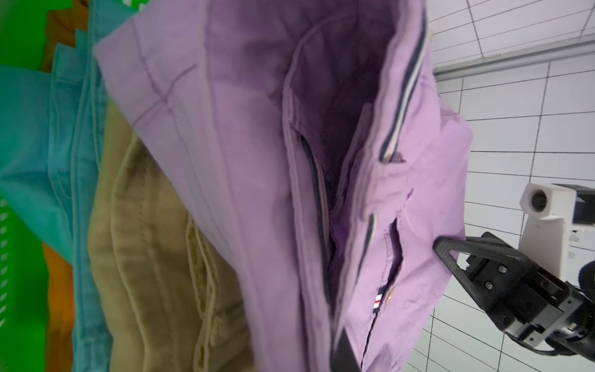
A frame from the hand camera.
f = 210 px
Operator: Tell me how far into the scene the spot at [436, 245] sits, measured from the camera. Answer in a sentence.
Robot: I'd estimate 0.21 m.
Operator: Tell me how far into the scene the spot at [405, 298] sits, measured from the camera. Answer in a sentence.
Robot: I'd estimate 0.19 m.
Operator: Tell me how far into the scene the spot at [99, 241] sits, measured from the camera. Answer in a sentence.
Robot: I'd estimate 0.10 m.
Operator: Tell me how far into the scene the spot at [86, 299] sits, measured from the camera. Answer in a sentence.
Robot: I'd estimate 0.11 m.
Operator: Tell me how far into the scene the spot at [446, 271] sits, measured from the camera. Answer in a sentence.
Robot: I'd estimate 0.22 m.
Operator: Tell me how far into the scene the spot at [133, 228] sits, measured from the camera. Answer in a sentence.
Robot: I'd estimate 0.11 m.
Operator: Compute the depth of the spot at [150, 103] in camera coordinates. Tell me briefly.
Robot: Roughly 0.07 m from the viewpoint.
